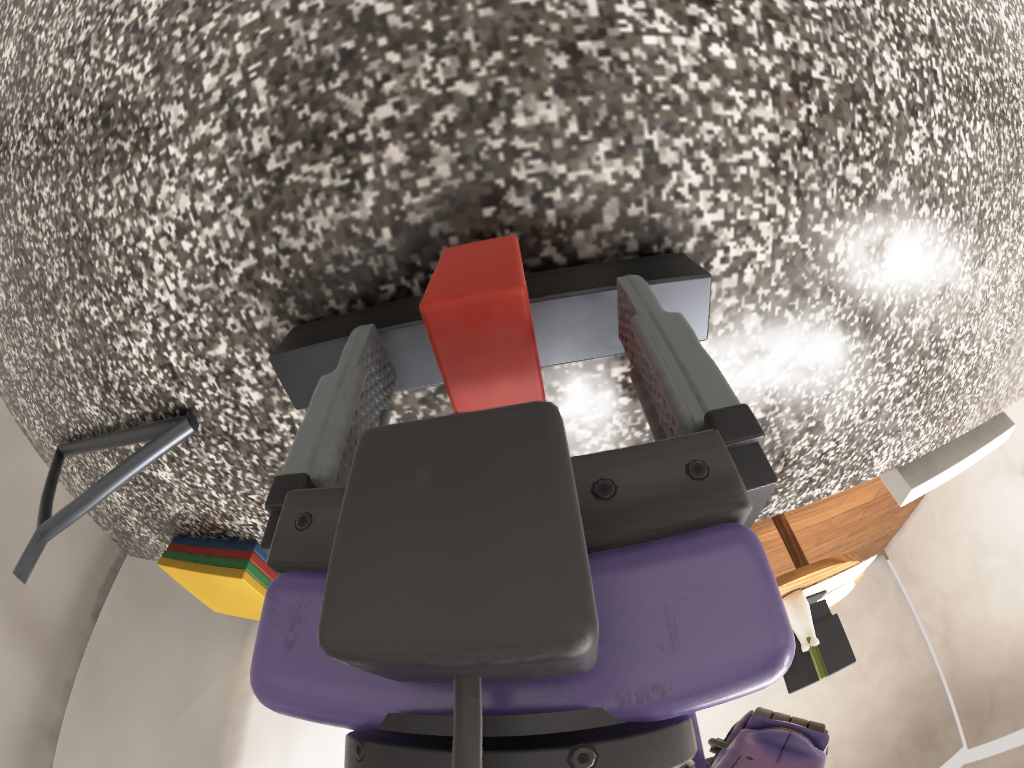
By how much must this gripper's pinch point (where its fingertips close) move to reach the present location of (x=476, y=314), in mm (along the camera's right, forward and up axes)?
(-4, -49, -3)

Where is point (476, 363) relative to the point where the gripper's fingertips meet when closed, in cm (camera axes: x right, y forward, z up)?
(-0.5, -4.0, -1.6)

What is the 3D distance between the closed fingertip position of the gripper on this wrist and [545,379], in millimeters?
83

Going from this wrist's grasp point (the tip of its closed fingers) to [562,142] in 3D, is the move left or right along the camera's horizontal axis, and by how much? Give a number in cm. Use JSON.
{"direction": "right", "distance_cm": 2.8}

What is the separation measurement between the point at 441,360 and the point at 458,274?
0.090ft

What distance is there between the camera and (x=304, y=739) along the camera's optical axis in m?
0.42

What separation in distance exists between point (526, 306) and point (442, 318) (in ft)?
0.08

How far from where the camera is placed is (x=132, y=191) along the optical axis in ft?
0.47

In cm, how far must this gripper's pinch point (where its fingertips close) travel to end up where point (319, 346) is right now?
8.9

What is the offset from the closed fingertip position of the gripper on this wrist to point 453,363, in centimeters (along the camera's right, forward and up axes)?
(-1.2, -4.0, -1.6)

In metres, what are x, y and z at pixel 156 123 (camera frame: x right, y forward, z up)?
(-0.197, 0.125, 0.144)

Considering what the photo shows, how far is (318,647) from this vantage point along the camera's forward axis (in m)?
0.05

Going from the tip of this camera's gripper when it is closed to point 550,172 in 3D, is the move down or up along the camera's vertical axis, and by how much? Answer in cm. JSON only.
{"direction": "up", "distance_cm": 7.5}

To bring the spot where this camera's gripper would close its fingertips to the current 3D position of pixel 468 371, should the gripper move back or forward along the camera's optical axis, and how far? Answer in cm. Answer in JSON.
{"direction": "back", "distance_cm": 3.8}

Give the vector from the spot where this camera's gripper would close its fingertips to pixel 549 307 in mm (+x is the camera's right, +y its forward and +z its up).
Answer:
(21, 13, 11)

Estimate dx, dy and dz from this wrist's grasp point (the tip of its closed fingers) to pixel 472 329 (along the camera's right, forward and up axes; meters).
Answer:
(-0.006, -0.046, -0.007)

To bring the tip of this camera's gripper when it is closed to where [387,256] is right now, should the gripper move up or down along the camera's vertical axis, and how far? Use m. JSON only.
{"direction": "up", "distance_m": 0.041}

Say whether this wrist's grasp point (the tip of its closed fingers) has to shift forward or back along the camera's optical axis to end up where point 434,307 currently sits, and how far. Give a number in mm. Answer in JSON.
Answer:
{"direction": "back", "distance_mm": 51}

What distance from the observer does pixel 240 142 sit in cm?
14.3

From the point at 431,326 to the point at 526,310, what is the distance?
1.05 inches
